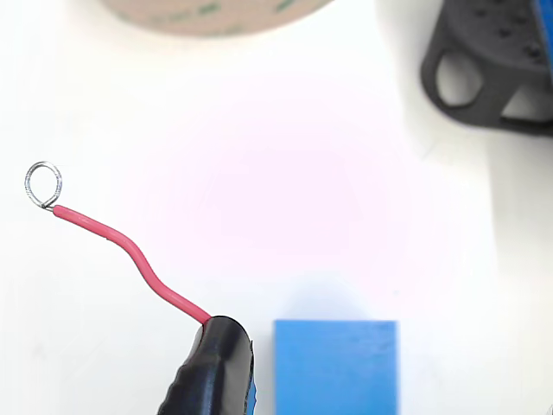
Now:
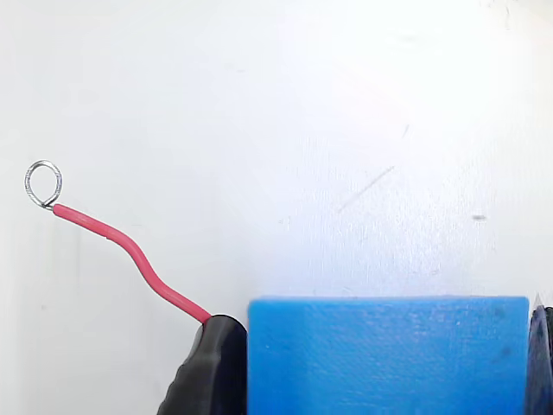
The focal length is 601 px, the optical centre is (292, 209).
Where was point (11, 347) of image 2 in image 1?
[144, 359]
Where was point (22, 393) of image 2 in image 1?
[148, 384]
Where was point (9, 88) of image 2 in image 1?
[146, 221]
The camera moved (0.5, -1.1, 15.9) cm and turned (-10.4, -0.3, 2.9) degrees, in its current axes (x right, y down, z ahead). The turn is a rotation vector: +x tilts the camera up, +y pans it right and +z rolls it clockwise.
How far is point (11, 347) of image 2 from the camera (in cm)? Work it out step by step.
Match in image 1: (144, 359)
Lens distortion: too large to triangulate
Depth: about 14.4 cm
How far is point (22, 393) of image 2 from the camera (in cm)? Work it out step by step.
Match in image 1: (148, 384)
Lens distortion: too large to triangulate
Depth: about 14.2 cm
